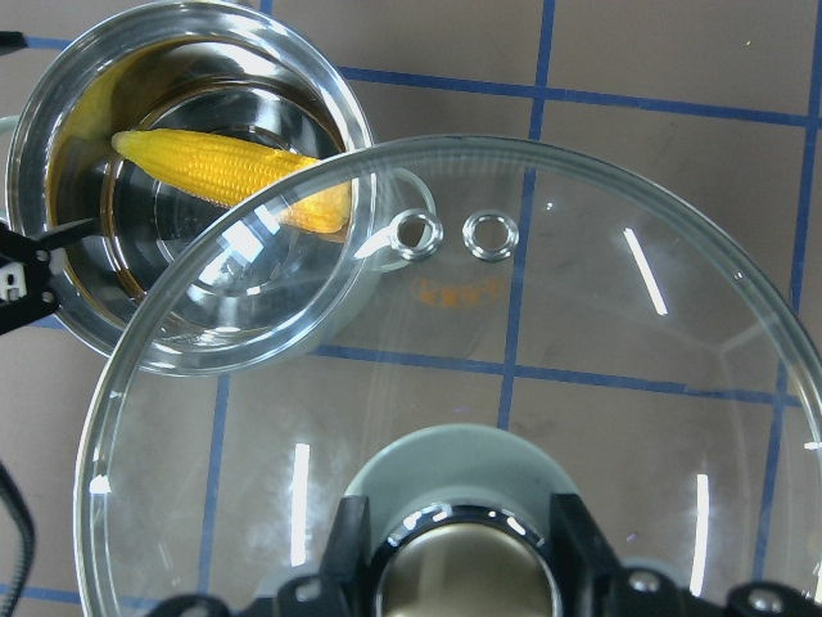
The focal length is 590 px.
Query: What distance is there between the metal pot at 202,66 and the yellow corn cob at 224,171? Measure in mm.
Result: Roughly 79 mm
